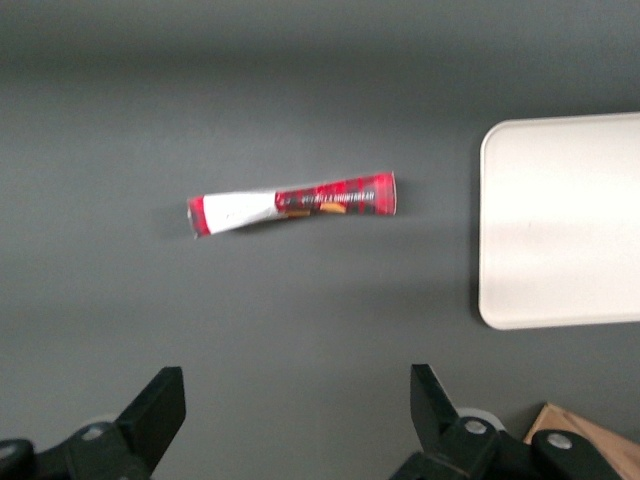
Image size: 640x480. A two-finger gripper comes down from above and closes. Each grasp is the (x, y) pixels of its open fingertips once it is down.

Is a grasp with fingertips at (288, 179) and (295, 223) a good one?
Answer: Yes

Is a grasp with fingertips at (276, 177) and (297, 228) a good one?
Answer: Yes

